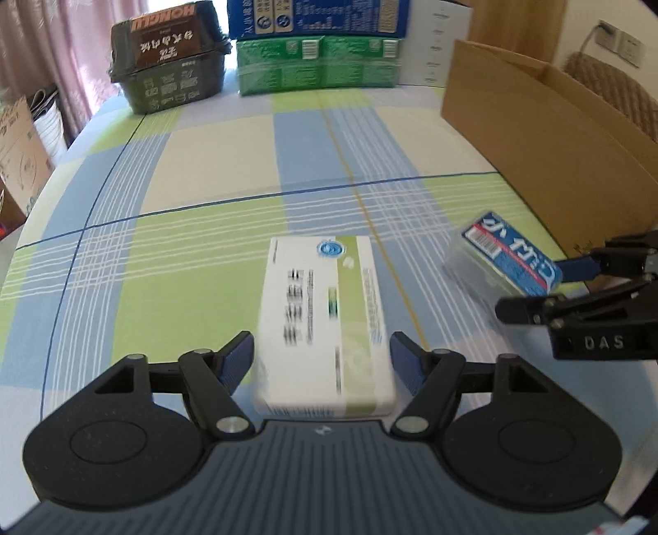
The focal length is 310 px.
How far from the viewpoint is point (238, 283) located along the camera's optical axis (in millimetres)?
221

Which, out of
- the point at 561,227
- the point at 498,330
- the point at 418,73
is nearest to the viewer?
the point at 498,330

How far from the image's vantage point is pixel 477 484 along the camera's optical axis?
0.127 feet

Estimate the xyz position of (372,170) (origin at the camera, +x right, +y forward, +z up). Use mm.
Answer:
(52, 308, 95)

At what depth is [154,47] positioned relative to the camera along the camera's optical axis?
315 millimetres

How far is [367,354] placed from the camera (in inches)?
5.53

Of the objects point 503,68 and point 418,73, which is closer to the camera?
point 503,68

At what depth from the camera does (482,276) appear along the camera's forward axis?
19.0 centimetres

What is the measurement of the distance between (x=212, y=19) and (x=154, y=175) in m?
0.276

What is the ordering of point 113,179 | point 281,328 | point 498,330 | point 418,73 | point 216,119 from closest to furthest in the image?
1. point 281,328
2. point 498,330
3. point 113,179
4. point 216,119
5. point 418,73

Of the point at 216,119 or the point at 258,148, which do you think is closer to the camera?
the point at 258,148

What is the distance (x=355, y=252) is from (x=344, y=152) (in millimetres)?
185

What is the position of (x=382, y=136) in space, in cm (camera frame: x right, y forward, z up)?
(7.4, 35.4, 15.6)

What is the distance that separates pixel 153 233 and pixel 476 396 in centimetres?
28.9

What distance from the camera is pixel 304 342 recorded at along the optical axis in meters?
0.146

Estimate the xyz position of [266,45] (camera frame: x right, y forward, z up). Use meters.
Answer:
(-0.084, 0.366, 0.321)

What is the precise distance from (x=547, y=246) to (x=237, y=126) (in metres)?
0.395

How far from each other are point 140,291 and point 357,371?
0.592 ft

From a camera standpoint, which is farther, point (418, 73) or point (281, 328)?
point (418, 73)

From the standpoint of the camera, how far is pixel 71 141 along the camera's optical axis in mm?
1064

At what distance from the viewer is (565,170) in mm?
216

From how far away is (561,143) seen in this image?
21.0 centimetres

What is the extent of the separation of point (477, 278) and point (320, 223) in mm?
136
